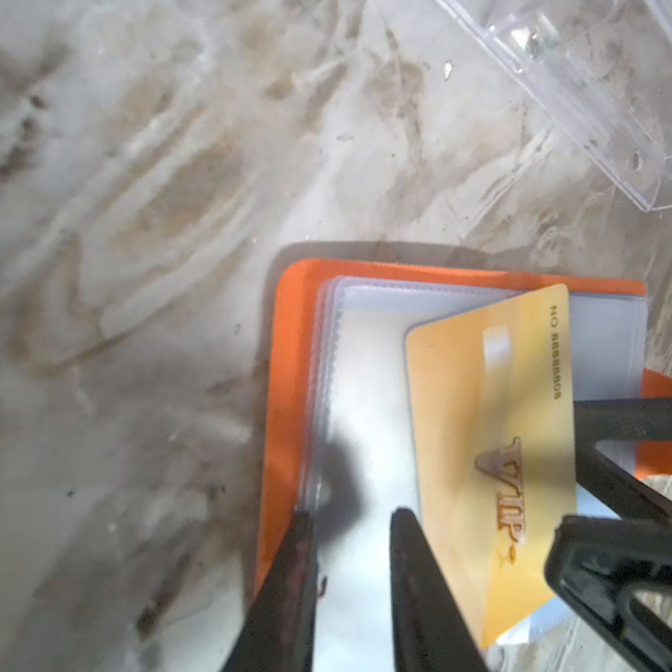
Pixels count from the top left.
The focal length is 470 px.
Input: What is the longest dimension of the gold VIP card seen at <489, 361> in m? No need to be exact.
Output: 0.08 m.
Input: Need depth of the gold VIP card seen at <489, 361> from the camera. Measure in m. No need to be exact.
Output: 0.12 m.
